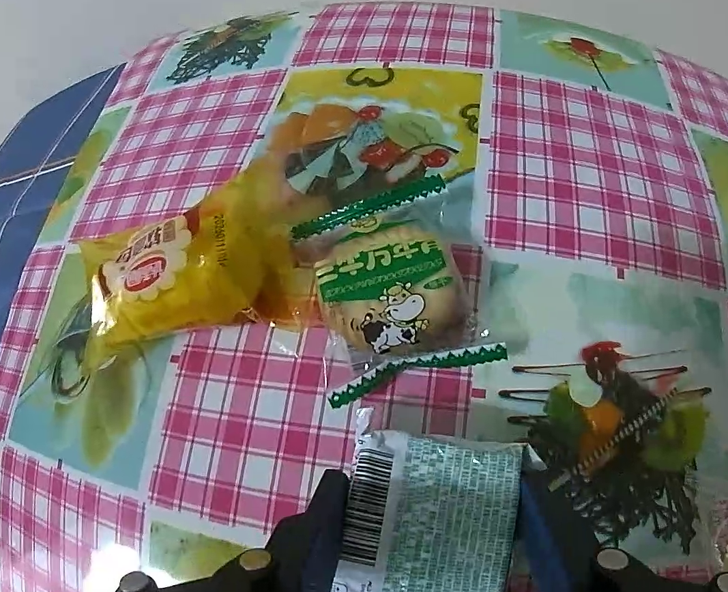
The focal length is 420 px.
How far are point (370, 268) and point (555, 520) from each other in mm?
103

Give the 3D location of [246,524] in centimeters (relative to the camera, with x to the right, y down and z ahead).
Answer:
(-4.6, 8.1, 13.4)

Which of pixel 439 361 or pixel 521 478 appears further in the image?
pixel 439 361

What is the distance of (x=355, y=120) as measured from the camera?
0.694 ft

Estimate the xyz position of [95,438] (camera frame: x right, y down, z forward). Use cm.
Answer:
(-12.9, 5.8, 15.9)

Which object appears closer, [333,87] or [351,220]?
[351,220]

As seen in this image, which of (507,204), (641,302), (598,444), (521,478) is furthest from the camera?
(507,204)

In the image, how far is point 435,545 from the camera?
0.315 feet

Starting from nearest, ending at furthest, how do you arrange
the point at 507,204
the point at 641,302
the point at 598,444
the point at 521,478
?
1. the point at 521,478
2. the point at 598,444
3. the point at 641,302
4. the point at 507,204

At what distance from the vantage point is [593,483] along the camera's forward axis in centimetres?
12.3

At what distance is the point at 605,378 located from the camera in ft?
0.457

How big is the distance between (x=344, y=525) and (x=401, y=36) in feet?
0.888

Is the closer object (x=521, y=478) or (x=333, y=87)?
(x=521, y=478)

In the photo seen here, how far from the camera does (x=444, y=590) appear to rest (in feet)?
0.295

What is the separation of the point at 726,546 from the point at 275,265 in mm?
214

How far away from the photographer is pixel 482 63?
219 millimetres

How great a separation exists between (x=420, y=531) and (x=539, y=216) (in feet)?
0.457

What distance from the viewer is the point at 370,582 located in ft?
0.307

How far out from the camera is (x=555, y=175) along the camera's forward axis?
18.0 cm

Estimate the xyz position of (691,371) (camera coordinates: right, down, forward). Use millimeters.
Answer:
(135, 26, 134)

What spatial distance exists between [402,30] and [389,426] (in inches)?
9.67

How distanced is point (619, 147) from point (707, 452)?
0.158 m

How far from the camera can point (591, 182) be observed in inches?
6.94
